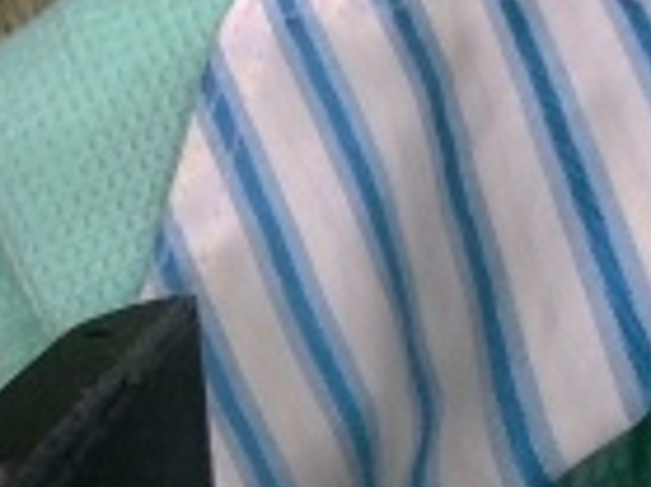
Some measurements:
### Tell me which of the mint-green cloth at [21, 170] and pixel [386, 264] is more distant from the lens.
the mint-green cloth at [21, 170]

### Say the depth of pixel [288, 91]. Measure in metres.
0.150 metres

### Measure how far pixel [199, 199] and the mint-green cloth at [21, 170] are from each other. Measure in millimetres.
31 millimetres

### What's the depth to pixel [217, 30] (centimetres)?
15.7 centimetres

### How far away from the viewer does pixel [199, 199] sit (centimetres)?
14.6 centimetres

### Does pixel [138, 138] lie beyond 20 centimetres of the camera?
no

